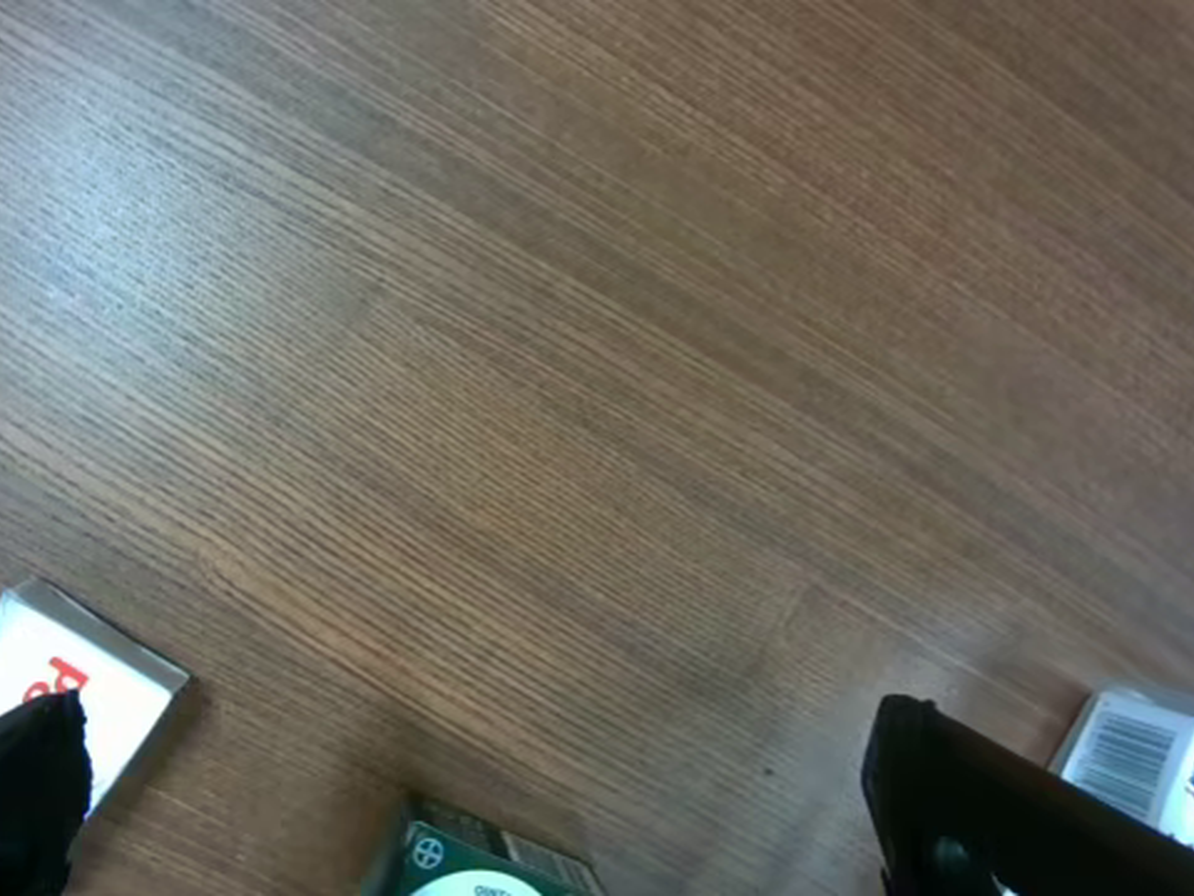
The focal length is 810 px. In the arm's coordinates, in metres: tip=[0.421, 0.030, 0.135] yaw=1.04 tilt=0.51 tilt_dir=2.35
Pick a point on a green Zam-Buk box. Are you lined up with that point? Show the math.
Green Zam-Buk box: at (448, 857)
Going straight down, the gripper lands at: (408, 581)
Gap right in the image ~ 0.010 m
Gap up in the image ~ -0.070 m
Image right, in the arm's axes = (cos(yaw), sin(yaw)) = (cos(1.04), sin(1.04)) = (0.506, 0.862)
Image up, in the arm's axes = (-sin(yaw), cos(yaw)) = (-0.862, 0.506)
Move = gap right * image right + gap up * image up = 0.010 * (0.506, 0.862) + (-0.070) * (-0.862, 0.506) = (0.065, -0.027) m
Target = tip + move = (0.421, 0.030) + (0.065, -0.027) = (0.486, 0.003) m
Distance to move = sqrt(0.065**2 + (-0.027)**2) = 0.070 m
Lined up (within 0.02 m)? 0.070 >= 0.02, so no
